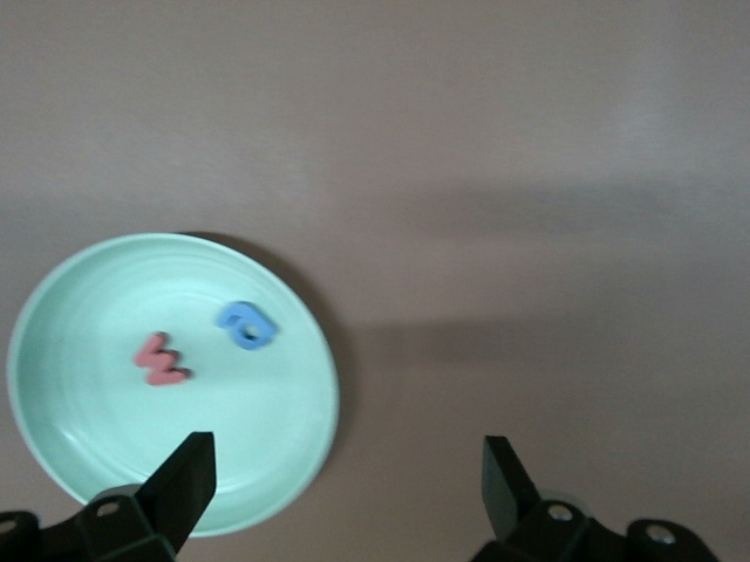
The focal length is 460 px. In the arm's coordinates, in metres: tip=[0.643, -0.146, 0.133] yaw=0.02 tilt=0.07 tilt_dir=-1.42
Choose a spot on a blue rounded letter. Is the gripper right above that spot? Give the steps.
Blue rounded letter: at (245, 327)
Where the gripper would land: (360, 347)
Error right in the picture ≈ -0.072 m
Error up in the picture ≈ 0.017 m
Picture right, in the arm's axes = (cos(yaw), sin(yaw)) = (cos(0.02), sin(0.02)) = (1.000, 0.020)
Picture up, in the arm's axes = (-sin(yaw), cos(yaw)) = (-0.020, 1.000)
Move = error right × picture right + error up × picture up = -0.072 × (1.000, 0.020) + 0.017 × (-0.020, 1.000) = (-0.072, 0.016) m
Goal = tip + move = (0.643, -0.146) + (-0.072, 0.016) = (0.571, -0.130) m
Distance to move = √((-0.072)² + 0.016²) = 0.074 m
Lined up (within 0.02 m)? 0.074 ≥ 0.02, so no
